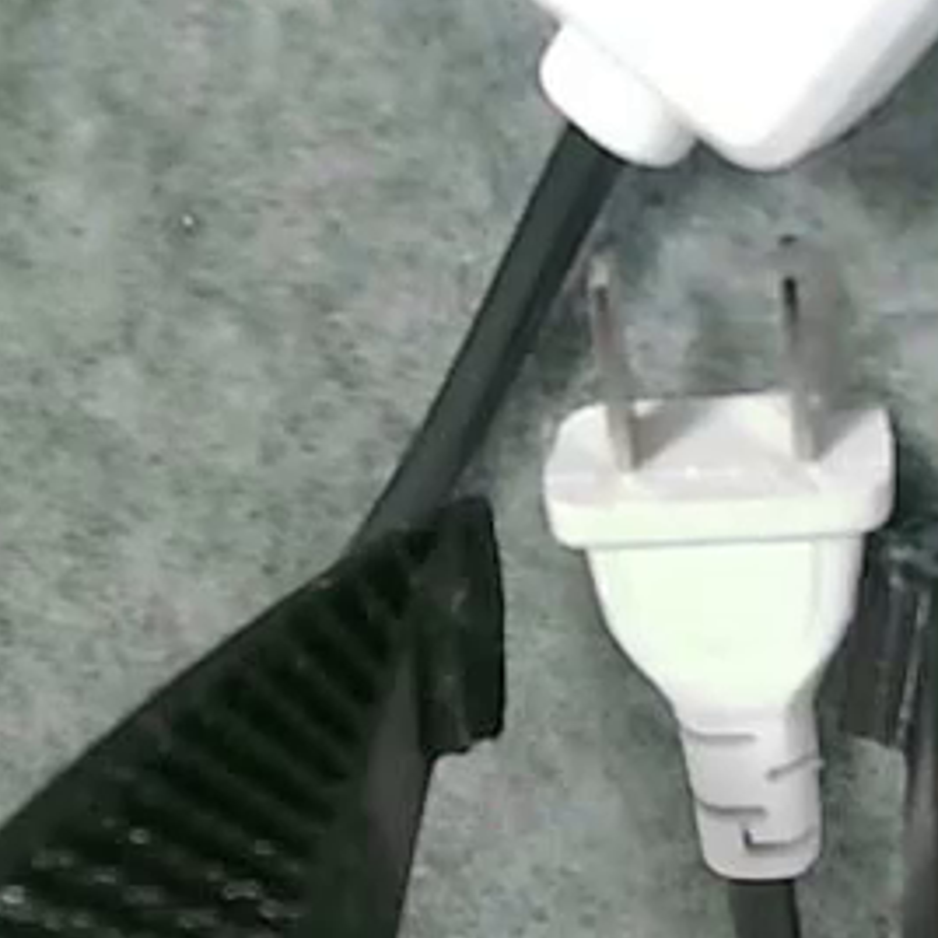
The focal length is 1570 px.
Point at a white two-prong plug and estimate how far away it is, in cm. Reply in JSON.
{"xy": [719, 516], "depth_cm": 10.9}
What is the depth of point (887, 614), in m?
0.111
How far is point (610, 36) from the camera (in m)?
0.091
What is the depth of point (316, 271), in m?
0.130
